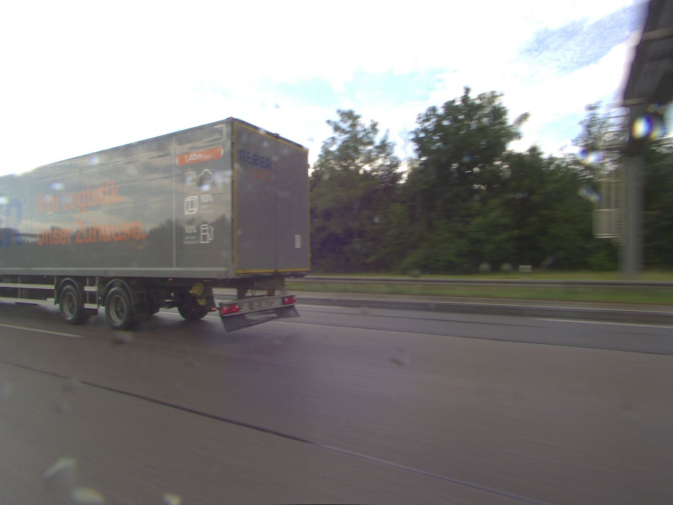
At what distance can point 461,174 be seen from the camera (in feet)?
105

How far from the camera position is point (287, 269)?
7.28 m

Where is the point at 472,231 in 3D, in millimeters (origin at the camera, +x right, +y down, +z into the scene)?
(9439, -1414, 29062)

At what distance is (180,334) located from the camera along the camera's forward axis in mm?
8410

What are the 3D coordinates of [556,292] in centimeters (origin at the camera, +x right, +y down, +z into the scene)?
(943, 165, 1807)

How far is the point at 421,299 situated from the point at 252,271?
46.3 feet

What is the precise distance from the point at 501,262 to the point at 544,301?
14642 mm

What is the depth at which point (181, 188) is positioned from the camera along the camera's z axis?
8058 millimetres

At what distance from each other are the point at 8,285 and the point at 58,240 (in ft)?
15.6

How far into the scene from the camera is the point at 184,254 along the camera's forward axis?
7845 mm

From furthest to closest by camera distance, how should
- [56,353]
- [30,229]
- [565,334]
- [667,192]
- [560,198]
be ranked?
1. [560,198]
2. [667,192]
3. [30,229]
4. [565,334]
5. [56,353]

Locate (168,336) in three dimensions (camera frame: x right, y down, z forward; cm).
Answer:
(-342, 165, 825)

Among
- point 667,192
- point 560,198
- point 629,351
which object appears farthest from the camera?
point 560,198

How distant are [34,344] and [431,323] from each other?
838cm

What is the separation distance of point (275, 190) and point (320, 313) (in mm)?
2875

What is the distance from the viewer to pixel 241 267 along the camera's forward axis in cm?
726

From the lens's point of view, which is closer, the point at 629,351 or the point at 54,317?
the point at 629,351

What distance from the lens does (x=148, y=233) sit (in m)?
8.59

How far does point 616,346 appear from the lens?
7.49m

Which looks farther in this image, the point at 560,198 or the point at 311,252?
the point at 560,198

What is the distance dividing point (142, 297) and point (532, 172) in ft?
92.0

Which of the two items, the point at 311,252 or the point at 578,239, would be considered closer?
the point at 311,252

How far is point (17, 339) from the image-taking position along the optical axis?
7934 mm
